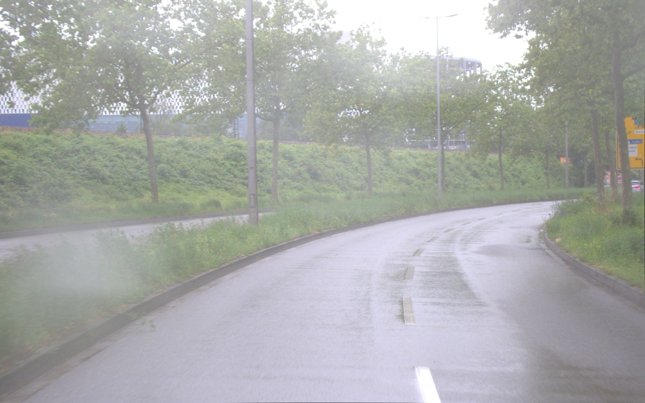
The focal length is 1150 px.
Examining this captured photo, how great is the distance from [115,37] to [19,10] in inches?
557

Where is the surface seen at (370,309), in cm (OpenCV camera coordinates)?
(61, 135, 1407)

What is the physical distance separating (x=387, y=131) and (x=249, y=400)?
69.8 m

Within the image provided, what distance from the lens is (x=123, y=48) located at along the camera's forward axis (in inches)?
1766

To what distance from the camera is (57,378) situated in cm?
901

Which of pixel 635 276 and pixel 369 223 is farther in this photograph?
pixel 369 223

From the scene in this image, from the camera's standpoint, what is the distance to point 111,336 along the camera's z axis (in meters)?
11.1

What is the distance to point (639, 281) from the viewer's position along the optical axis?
54.1ft

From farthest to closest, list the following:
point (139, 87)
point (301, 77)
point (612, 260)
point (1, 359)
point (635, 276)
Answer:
1. point (301, 77)
2. point (139, 87)
3. point (612, 260)
4. point (635, 276)
5. point (1, 359)

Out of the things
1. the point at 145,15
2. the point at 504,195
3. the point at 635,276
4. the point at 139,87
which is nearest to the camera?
the point at 635,276

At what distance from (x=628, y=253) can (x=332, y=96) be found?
1837 inches

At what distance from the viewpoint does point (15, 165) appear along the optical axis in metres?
72.6

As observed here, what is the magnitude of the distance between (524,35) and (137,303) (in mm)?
16605

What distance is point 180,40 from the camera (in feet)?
148

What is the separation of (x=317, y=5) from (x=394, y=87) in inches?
547

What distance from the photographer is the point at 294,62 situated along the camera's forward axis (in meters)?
58.8

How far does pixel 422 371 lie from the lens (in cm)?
956

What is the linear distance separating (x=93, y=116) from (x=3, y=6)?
19958 millimetres

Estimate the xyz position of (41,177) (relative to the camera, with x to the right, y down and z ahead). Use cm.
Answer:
(-1762, -124, 7278)

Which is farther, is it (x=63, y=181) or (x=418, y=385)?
(x=63, y=181)

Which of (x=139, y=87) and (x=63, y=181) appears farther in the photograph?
(x=63, y=181)

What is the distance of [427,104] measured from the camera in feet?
253

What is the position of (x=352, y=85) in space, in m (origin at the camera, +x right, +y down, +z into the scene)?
(1.79, -6.19, 64.16)
